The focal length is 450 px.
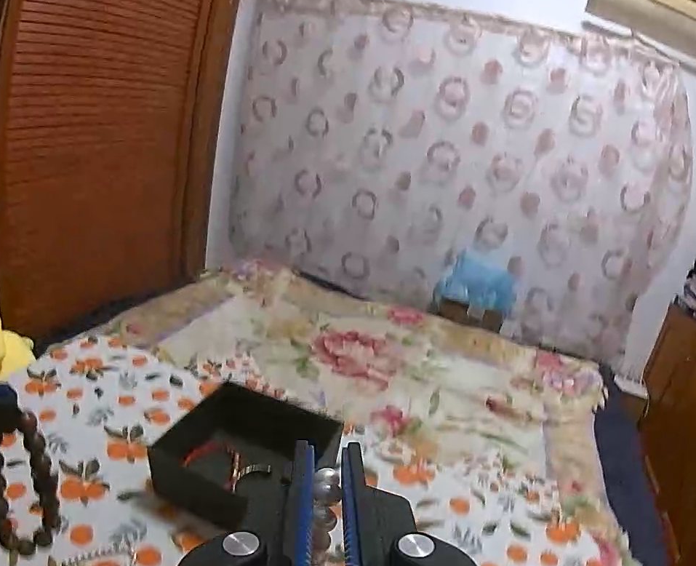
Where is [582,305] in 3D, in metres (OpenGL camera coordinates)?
(1.140, -0.075, -1.965)

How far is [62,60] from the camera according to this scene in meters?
0.810

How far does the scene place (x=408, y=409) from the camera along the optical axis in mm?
1027

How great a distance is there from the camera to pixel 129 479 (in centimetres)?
34.5

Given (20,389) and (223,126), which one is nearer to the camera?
(20,389)

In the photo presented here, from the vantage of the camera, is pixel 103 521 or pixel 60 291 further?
pixel 60 291

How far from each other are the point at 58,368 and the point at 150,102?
963mm

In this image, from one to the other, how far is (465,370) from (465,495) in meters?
0.911

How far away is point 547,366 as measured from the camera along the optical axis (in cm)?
136.1

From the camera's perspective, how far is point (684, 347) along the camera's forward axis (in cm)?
159.3

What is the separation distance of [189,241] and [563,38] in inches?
74.50

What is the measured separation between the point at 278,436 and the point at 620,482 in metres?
0.913

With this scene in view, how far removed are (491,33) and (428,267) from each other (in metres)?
1.234

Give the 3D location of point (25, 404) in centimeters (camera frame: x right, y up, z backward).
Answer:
(-36.6, -12.5, -39.7)

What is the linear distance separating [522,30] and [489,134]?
57.2 centimetres

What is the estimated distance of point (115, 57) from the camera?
0.967 m

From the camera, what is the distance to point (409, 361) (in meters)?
1.275

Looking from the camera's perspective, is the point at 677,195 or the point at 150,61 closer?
the point at 150,61

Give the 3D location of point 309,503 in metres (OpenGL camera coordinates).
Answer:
(-0.008, -0.047, -0.088)

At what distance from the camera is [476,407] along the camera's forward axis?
1094mm

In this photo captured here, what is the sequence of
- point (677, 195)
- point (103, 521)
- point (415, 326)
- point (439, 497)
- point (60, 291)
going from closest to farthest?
point (103, 521), point (439, 497), point (60, 291), point (415, 326), point (677, 195)

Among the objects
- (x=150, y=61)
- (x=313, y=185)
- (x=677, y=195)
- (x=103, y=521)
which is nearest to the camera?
(x=103, y=521)

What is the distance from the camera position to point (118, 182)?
112.9 centimetres
